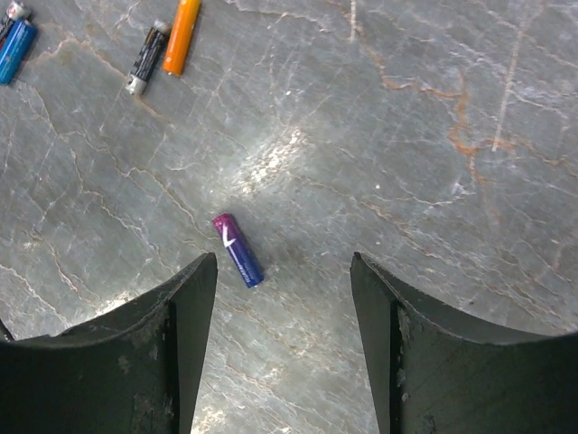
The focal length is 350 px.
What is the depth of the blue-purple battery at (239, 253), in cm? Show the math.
Physical size ~ 4.3 cm
Edge pixels: (220, 215), (256, 284)
Apparent size = sqrt((256 - 220)**2 + (284 - 215)**2) = 78 px
Depth = focal length * physical size / apparent size = 350 * 4.3 / 78 = 19.3 cm
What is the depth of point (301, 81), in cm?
18.7
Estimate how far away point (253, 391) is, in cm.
20.6
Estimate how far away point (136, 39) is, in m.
0.206
